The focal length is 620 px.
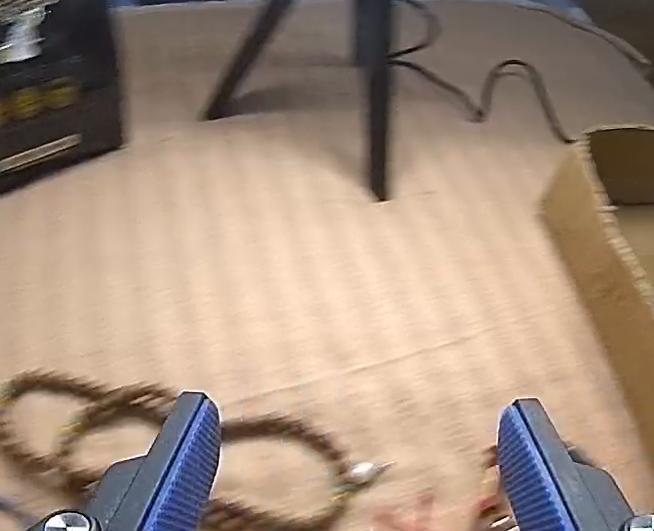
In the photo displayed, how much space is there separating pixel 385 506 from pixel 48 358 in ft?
0.544

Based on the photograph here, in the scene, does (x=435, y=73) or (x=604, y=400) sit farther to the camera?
(x=435, y=73)

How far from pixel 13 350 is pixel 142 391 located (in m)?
0.071

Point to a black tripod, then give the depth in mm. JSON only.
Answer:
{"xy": [361, 23], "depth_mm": 319}

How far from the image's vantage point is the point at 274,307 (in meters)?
0.301

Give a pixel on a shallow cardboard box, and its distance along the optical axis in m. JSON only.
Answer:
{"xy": [592, 232], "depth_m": 0.297}

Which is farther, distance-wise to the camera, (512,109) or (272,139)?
(512,109)

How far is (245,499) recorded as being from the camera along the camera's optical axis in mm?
241

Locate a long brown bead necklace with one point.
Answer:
(108,410)

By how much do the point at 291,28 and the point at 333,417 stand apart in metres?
0.320

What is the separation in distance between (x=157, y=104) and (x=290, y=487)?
0.849 ft

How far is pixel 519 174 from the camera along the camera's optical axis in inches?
15.46

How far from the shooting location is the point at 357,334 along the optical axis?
11.76 inches

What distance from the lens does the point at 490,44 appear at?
1.612 feet

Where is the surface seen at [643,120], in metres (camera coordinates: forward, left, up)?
(0.471, -0.272, 0.125)

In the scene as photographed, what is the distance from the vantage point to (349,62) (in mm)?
443

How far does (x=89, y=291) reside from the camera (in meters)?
0.290

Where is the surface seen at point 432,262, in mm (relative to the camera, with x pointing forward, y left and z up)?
(335, -58, 2)

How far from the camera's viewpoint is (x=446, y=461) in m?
0.263

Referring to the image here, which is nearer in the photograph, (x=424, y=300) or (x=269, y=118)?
(x=424, y=300)
